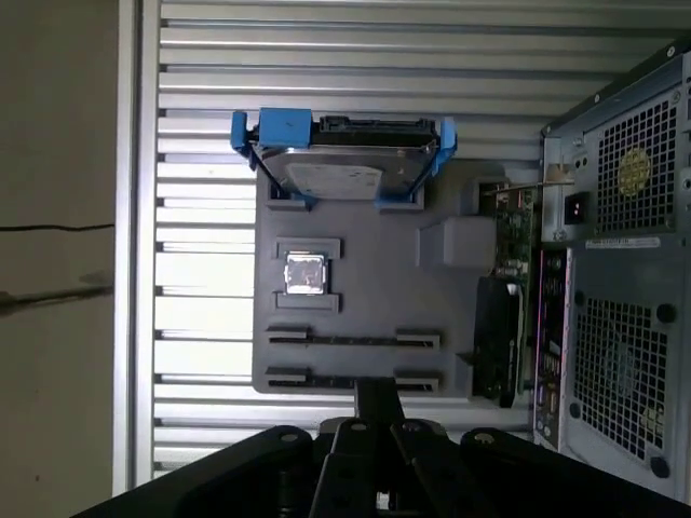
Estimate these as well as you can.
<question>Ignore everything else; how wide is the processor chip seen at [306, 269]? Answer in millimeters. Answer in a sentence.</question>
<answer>To fit around the processor chip seen at [306, 269], the fingers should spread 34 mm.</answer>
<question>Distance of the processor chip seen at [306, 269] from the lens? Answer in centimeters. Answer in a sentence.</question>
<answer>The camera is separated from the processor chip seen at [306, 269] by 35.8 cm.</answer>
